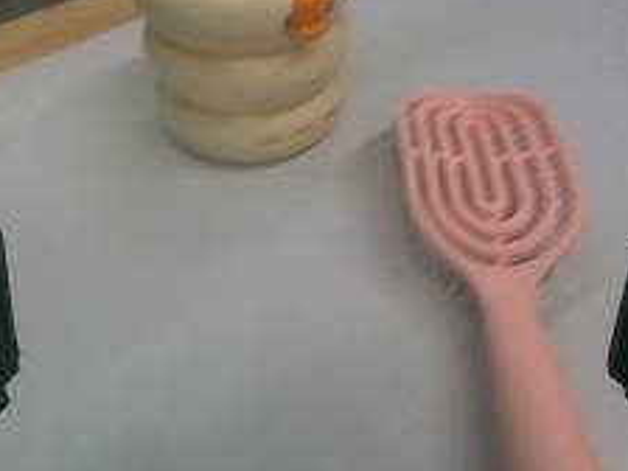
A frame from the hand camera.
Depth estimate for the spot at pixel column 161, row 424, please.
0.225 metres.

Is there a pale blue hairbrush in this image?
No.

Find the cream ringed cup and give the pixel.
column 245, row 29

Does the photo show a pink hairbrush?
Yes.

